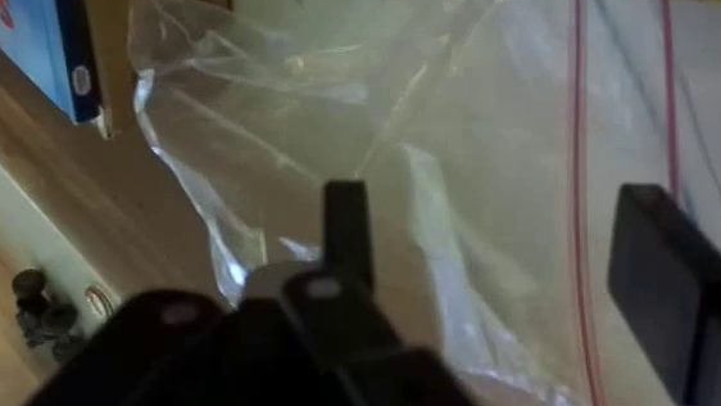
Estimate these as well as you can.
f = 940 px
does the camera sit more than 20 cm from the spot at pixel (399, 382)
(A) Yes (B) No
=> B
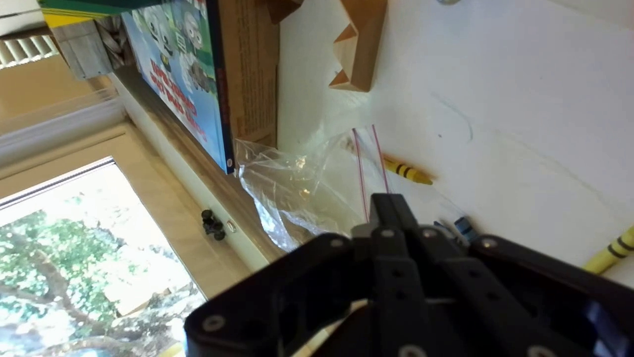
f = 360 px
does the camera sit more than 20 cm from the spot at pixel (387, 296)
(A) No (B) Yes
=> A
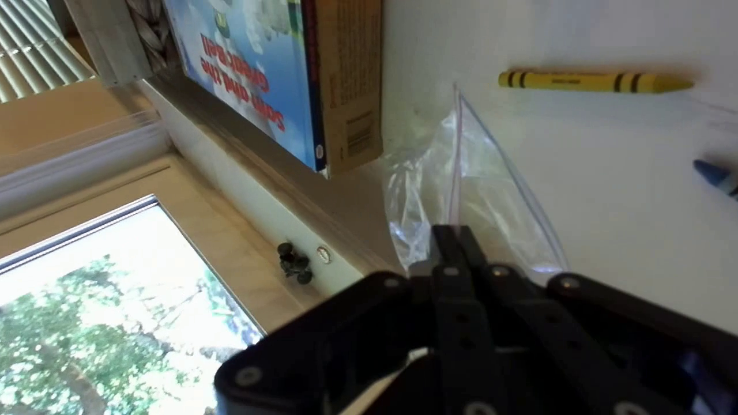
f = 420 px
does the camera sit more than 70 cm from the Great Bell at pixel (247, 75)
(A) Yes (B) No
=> B
